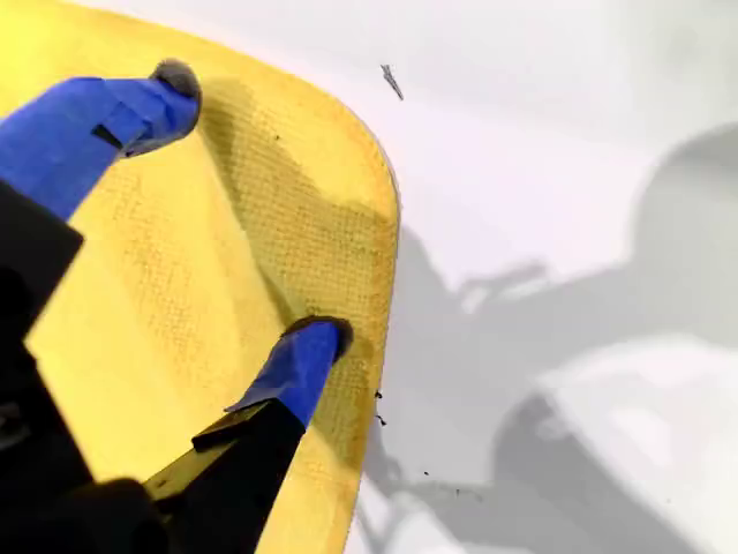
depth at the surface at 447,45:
11.5 cm.
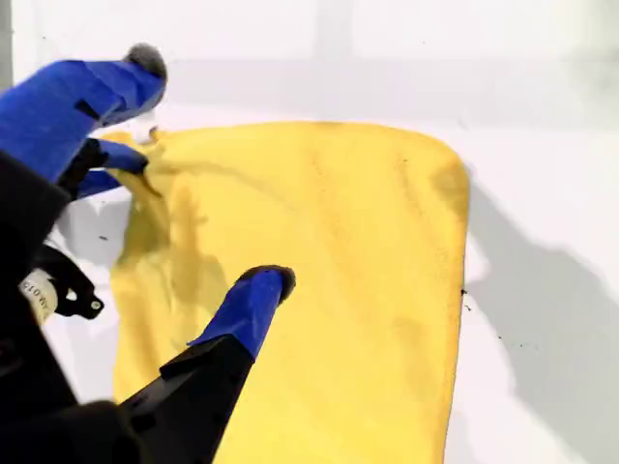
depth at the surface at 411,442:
26.1 cm.
